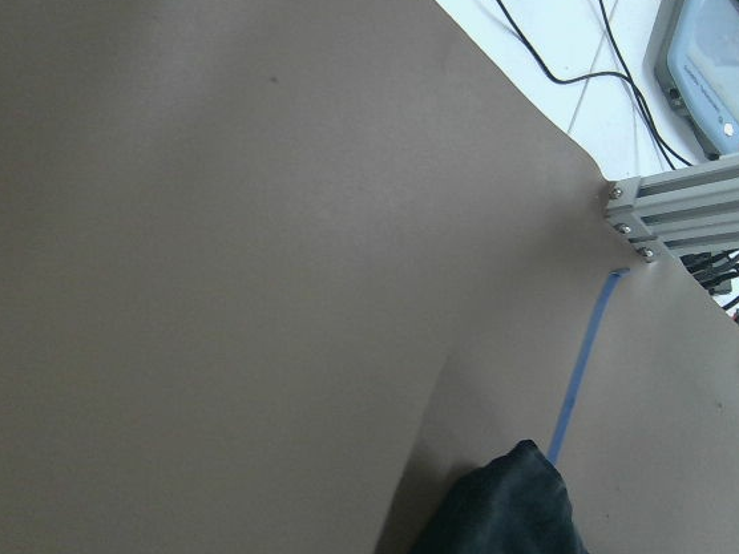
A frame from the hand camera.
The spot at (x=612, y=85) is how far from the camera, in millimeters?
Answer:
657
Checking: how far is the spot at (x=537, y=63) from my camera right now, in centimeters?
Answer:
59
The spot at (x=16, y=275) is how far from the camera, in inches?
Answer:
9
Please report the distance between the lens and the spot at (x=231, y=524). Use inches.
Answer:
11
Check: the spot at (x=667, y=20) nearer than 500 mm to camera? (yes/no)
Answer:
no
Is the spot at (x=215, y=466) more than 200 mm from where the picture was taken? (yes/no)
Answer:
yes
